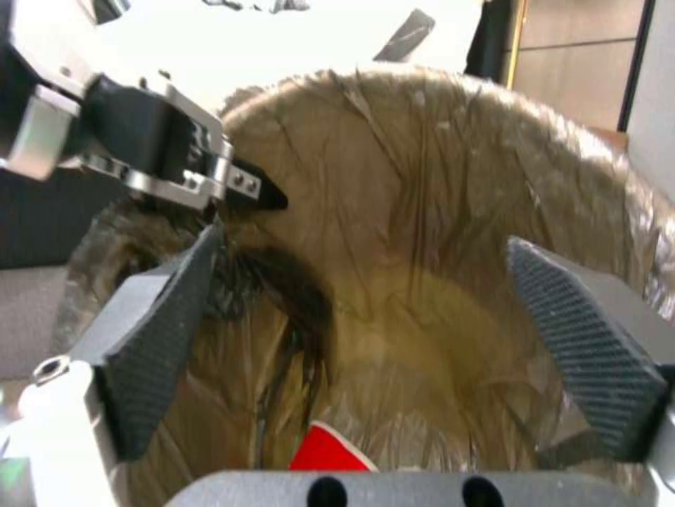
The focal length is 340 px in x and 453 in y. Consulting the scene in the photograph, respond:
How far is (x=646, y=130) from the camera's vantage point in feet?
2.773

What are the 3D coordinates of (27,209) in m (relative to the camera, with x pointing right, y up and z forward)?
(-0.481, 0.050, 0.525)

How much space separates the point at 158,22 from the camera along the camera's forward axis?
52.2 cm

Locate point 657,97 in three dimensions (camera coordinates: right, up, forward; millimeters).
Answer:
(759, 278, 823)

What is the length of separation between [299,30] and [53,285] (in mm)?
543

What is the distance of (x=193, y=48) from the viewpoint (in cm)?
54.4

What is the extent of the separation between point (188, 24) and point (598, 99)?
38.98 inches

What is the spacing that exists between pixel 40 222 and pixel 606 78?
4.093 ft

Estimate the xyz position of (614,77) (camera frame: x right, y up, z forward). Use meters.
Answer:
(0.698, 0.335, 0.872)

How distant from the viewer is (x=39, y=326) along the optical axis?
0.573m

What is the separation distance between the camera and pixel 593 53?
90.1 cm

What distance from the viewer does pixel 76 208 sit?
1.832 ft

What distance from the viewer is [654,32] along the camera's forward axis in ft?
2.677

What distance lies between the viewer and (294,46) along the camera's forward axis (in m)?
0.661

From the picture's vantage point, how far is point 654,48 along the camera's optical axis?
817 millimetres

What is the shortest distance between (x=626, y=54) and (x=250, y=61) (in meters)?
0.907

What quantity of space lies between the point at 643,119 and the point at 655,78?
70 millimetres
